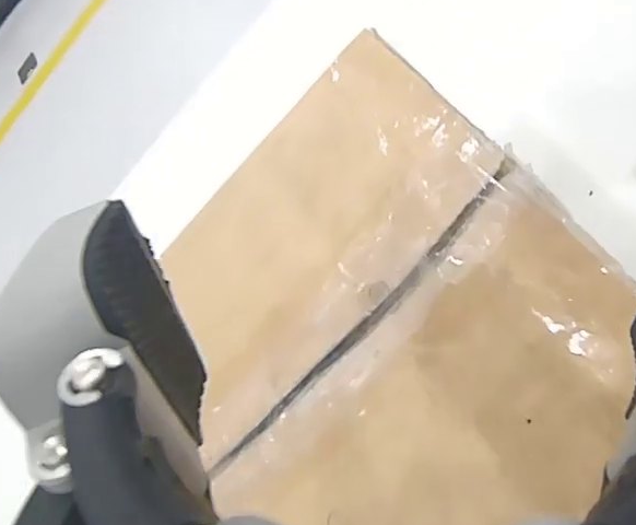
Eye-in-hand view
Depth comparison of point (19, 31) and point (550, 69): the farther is point (19, 31).
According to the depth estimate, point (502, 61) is 39.2 cm from the camera.
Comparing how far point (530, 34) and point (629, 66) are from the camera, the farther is point (530, 34).
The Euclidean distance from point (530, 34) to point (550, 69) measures 3.7 cm.
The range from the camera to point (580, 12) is 35.9 cm.
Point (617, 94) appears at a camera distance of 33.4 cm.
